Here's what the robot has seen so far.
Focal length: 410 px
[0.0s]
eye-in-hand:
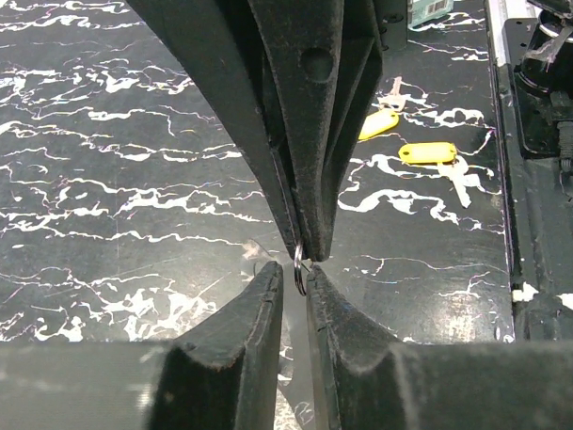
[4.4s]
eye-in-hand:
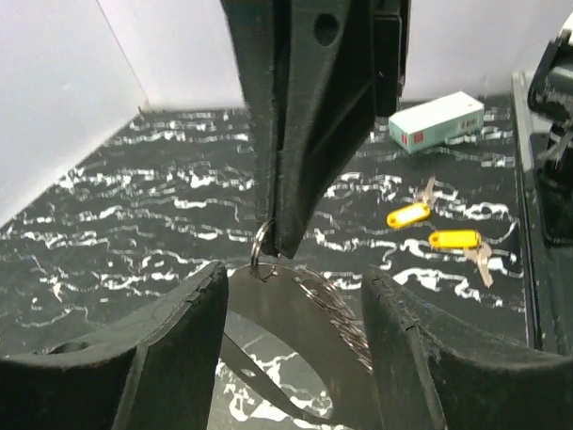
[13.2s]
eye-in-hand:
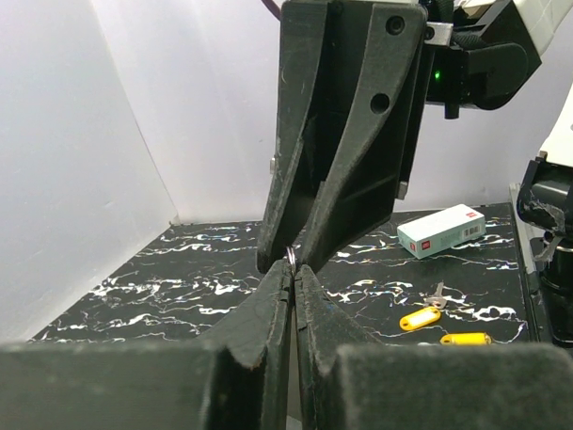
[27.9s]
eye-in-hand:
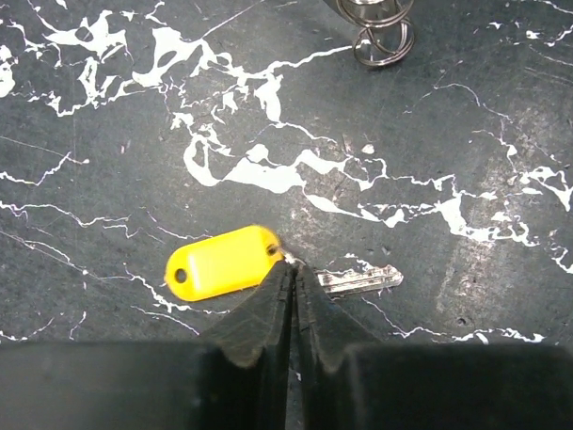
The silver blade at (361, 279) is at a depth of 15.1 centimetres.
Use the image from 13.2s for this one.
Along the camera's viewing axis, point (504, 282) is 48.3 centimetres out.
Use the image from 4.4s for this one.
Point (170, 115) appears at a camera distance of 82.4 centimetres.
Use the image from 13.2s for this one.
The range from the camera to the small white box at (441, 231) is 56.9 centimetres.
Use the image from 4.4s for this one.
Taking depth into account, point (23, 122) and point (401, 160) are 59.5 centimetres apart.
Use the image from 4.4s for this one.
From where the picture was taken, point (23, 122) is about 66.5 centimetres away.
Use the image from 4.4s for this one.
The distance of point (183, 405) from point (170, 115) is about 80.0 centimetres.
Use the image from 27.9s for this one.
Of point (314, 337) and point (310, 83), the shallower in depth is point (314, 337).
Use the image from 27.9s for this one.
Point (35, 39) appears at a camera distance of 19.0 centimetres.
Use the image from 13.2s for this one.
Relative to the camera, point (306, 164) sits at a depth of 17.9 centimetres.
